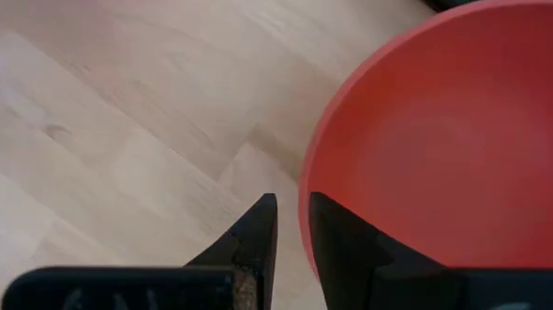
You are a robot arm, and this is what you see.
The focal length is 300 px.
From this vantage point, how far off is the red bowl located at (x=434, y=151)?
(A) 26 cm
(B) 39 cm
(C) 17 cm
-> (C) 17 cm
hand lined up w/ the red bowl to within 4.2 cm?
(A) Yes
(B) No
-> (B) No
